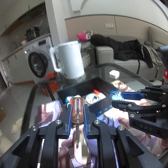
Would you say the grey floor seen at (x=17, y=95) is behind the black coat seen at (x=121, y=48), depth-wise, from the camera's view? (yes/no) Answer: Yes.
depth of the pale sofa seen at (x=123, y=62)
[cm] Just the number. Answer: 91.7
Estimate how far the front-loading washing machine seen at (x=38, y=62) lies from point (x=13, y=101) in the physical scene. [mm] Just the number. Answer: 936
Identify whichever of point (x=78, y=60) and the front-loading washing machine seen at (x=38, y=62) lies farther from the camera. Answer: front-loading washing machine seen at (x=38, y=62)
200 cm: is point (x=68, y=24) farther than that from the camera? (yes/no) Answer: No.
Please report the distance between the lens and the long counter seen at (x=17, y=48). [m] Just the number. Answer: 1.099
